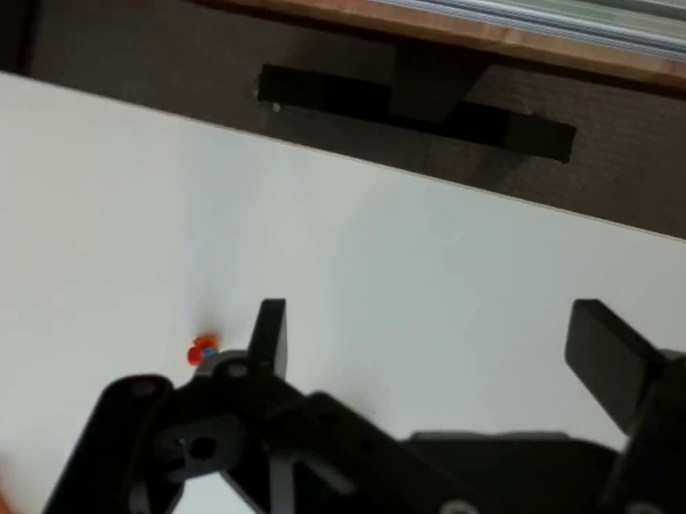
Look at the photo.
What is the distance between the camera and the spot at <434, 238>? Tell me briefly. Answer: Estimated at 399 mm.
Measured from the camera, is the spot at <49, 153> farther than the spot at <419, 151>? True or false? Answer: False.
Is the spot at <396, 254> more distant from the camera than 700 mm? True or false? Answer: False.
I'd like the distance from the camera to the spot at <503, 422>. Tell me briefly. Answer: Maybe 409 mm.
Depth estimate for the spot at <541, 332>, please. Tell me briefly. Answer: I'd estimate 400 mm.
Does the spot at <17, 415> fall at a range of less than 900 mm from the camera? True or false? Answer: True.
